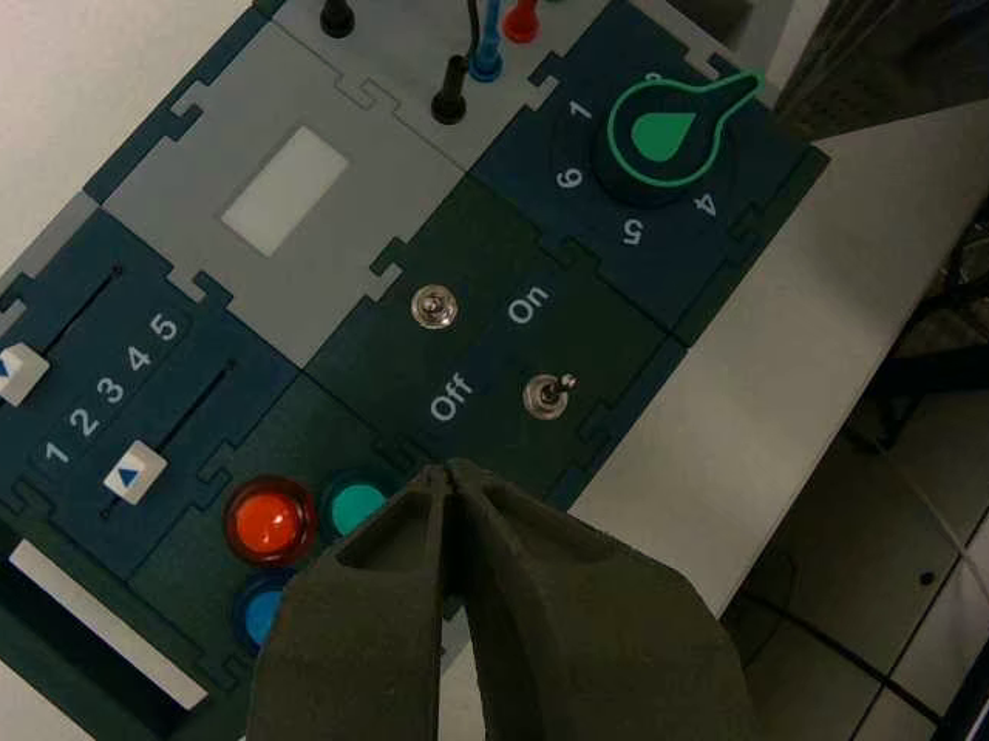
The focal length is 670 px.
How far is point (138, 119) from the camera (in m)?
0.349
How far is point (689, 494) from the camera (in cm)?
33.8
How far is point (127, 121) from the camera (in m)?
0.349
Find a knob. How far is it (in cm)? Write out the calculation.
Location: (663, 130)
Edge pixels: (620, 95), (717, 155)
Size in pixels = √((717 − 620)² + (155 − 95)²) = 114 px
Real size ≈ 4.2 cm
Distance = focal length × real size / size in pixels = 670 × 4.2 / 114 = 24.7 cm
